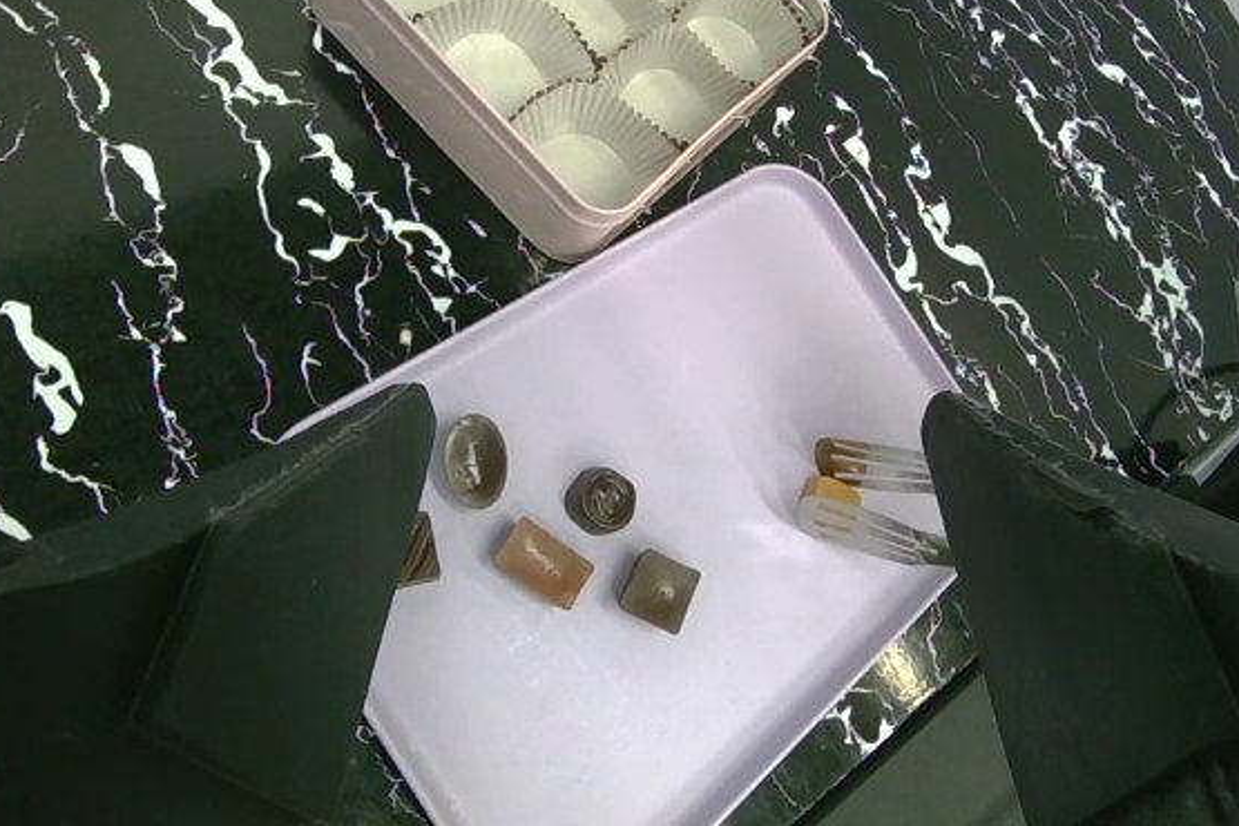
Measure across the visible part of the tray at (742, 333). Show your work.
Real size ≈ 22.2 cm
Edge pixels: (521, 299), (777, 759)
Size in the image = √((777 − 521)² + (759 − 299)²) = 526 px
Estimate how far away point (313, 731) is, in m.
0.104
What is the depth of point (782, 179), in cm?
45.6
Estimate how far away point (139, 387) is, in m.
0.320
